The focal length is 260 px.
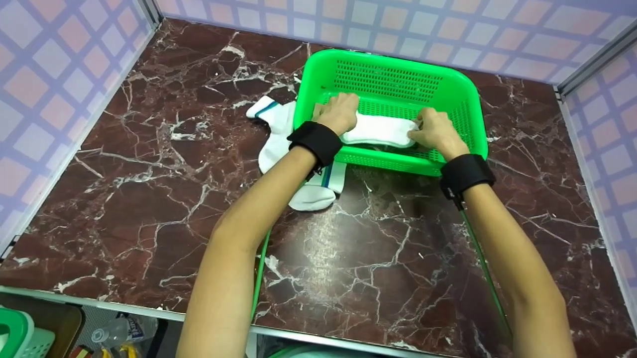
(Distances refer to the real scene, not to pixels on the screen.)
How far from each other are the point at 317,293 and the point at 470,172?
32.0 cm

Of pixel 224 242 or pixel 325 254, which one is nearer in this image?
pixel 224 242

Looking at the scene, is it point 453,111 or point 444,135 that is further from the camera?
point 453,111

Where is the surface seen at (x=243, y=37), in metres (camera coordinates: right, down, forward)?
(-0.212, -0.400, 0.711)

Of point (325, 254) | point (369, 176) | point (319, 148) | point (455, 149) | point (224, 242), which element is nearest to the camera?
point (224, 242)

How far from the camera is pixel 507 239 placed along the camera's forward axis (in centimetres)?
35.7

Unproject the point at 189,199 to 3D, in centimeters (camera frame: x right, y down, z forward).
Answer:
(-25.4, 3.0, 50.5)

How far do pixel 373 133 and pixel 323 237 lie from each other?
0.799ft

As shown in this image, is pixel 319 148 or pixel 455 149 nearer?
pixel 319 148

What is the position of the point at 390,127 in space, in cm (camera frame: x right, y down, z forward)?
(14.9, -12.3, 56.3)

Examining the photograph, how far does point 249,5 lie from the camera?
70.4 cm

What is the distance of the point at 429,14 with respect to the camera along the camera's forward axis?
0.658 metres

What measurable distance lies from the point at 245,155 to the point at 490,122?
60.7 cm

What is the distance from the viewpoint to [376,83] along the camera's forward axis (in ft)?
2.063

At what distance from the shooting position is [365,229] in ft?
1.680

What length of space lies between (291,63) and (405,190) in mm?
439

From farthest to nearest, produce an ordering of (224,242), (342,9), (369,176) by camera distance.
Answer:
(342,9)
(369,176)
(224,242)

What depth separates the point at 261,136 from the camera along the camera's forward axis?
58.6 cm

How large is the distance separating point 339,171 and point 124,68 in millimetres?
644

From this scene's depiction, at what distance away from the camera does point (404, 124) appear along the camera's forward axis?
1.873ft

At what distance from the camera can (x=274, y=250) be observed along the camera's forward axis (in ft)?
1.581

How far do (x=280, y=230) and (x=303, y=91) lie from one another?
279 mm

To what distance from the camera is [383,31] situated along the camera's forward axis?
2.345 feet
